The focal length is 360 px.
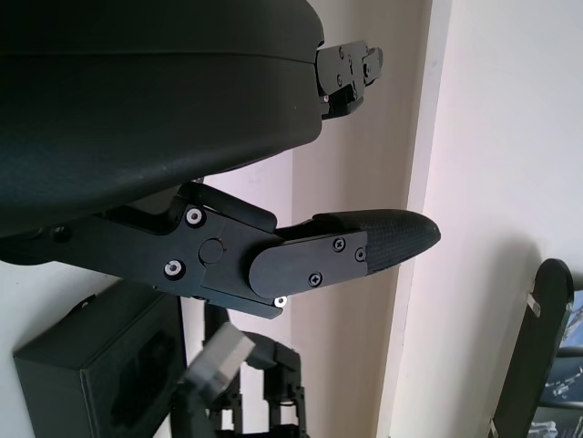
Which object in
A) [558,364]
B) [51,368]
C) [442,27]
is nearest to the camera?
[51,368]

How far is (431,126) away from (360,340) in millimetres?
375

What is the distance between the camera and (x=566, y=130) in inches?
22.14

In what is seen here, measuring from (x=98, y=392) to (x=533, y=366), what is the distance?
74.5 cm

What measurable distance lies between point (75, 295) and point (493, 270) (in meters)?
0.674

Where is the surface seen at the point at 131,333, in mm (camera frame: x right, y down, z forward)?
(-78, 58, 173)

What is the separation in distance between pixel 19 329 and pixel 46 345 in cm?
1.3

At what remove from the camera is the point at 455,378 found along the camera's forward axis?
2.401ft

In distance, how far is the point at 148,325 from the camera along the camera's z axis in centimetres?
18.6

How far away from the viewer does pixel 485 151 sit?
1.930ft

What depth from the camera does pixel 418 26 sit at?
1.753ft

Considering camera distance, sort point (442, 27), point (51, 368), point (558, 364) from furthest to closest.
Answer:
point (558, 364), point (442, 27), point (51, 368)

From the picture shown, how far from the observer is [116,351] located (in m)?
0.163

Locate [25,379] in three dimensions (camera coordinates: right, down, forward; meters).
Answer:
(-0.114, 0.071, 0.153)

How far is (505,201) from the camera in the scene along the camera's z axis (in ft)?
1.996

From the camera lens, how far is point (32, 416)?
16.1 centimetres

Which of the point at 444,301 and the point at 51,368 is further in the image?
the point at 444,301

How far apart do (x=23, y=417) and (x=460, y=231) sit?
639mm

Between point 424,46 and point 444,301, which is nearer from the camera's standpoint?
point 424,46

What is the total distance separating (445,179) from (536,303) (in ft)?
0.924

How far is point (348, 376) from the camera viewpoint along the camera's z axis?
0.660 metres

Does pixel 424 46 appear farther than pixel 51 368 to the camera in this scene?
Yes

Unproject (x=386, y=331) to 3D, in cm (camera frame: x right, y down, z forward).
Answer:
(15.7, 19.0, 58.2)
